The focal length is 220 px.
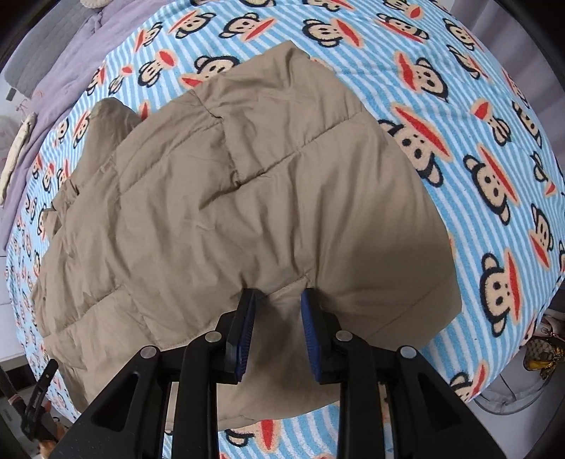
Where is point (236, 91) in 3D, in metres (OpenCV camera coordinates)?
(-0.029, -0.105, 0.124)

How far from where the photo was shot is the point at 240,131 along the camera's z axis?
119mm

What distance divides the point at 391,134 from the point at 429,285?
0.473 feet

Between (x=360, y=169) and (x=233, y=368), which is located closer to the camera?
(x=233, y=368)

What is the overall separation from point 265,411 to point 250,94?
0.21m

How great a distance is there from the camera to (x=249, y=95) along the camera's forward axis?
0.12 metres

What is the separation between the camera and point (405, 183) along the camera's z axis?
0.10 m

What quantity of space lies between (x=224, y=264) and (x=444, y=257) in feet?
0.42

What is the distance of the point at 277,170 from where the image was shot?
0.371ft

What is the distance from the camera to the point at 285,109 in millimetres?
118

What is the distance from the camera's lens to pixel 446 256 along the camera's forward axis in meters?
0.10

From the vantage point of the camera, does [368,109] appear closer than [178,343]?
No

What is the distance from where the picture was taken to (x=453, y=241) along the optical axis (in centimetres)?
14.9

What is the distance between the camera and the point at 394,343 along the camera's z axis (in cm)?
10.7

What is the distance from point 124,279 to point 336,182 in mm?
151

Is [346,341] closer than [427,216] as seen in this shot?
Yes

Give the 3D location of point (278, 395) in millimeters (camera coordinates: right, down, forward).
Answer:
(1, 94, 107)
